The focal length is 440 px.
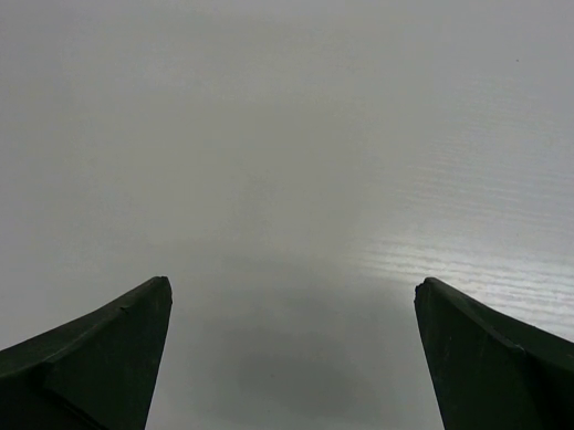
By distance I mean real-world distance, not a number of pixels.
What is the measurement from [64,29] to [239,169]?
0.629 ft

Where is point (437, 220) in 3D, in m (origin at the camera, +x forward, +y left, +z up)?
(0.259, -0.091, -0.003)

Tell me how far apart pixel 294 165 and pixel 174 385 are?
161 millimetres

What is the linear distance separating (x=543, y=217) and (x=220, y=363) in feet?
0.70

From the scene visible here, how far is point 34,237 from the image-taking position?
321mm

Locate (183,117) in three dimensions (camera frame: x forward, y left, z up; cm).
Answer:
(31.1, 7.3, 6.9)

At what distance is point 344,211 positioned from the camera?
273 millimetres

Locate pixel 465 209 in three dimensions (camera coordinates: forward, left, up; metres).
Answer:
(0.257, -0.107, 0.003)

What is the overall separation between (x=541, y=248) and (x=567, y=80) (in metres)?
0.10

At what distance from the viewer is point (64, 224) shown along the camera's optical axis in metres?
0.32

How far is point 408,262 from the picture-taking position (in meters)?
0.26

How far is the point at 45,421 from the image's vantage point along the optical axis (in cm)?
7.6

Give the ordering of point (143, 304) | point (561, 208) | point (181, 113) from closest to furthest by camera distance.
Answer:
1. point (143, 304)
2. point (561, 208)
3. point (181, 113)

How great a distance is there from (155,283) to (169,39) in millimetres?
245

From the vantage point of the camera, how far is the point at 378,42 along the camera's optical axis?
0.29 metres

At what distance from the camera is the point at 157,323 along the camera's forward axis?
0.441 feet

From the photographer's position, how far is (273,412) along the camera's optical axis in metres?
0.26

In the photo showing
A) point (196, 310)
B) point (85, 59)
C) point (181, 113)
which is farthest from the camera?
point (85, 59)

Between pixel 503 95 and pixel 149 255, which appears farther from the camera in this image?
pixel 149 255

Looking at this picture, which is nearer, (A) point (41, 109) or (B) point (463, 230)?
(B) point (463, 230)

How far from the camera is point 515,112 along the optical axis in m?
0.26

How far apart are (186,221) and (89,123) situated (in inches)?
4.43

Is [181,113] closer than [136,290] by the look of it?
No
